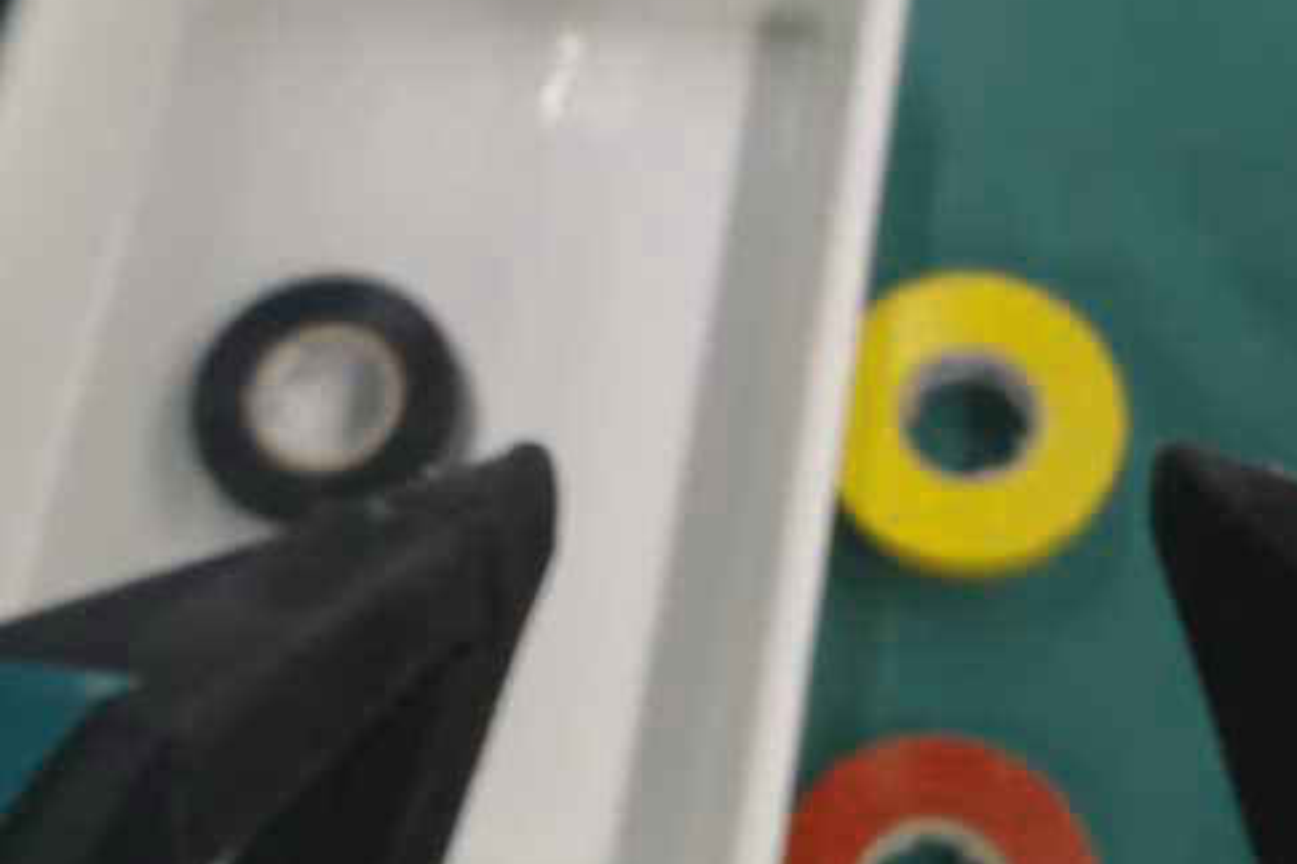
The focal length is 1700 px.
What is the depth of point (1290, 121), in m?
0.460
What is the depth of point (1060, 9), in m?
0.472
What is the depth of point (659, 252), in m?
0.451
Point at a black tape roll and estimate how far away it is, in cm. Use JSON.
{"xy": [359, 322], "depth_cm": 41.9}
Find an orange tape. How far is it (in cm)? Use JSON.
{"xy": [958, 790], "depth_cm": 38.7}
